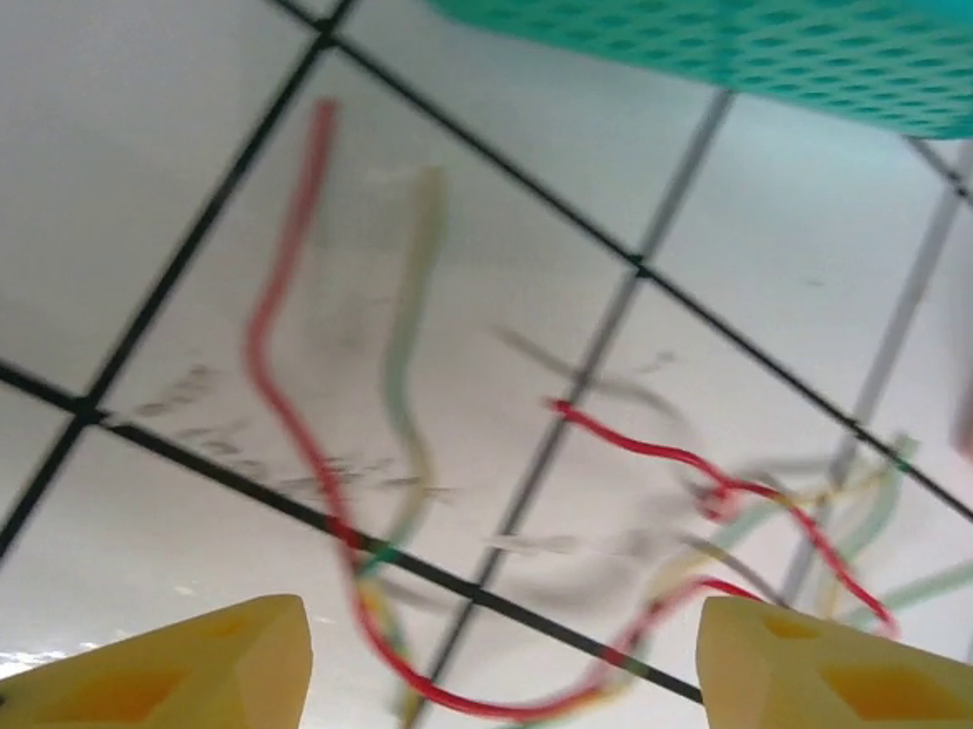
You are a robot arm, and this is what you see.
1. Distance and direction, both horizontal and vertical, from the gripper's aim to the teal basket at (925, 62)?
right 93 millimeters, then up 73 millimeters
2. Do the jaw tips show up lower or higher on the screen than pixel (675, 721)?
higher
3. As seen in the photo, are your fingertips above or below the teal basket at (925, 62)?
below
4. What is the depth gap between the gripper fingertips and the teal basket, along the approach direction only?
92 millimeters
